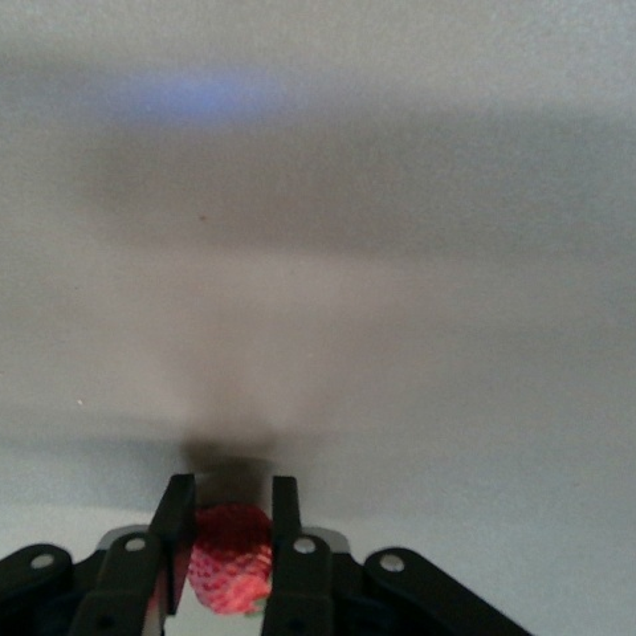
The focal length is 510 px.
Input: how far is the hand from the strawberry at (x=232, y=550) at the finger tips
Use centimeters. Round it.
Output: 2
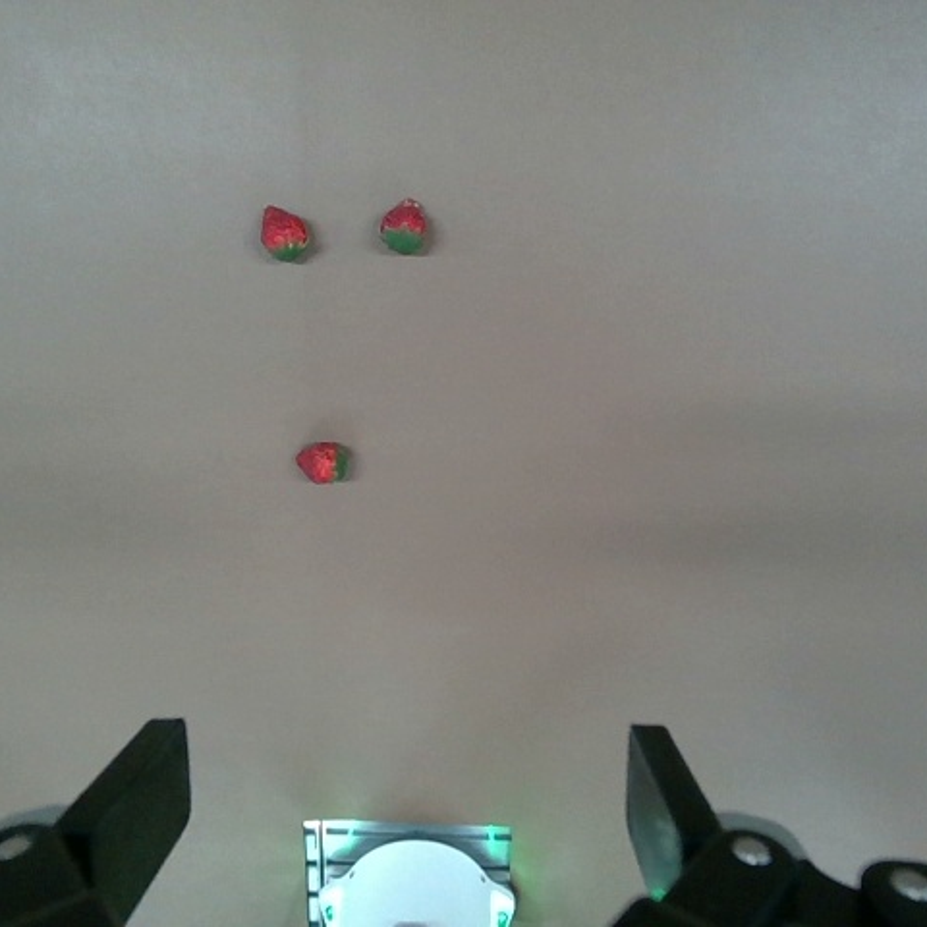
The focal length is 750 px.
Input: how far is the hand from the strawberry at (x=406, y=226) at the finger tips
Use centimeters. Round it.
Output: 41
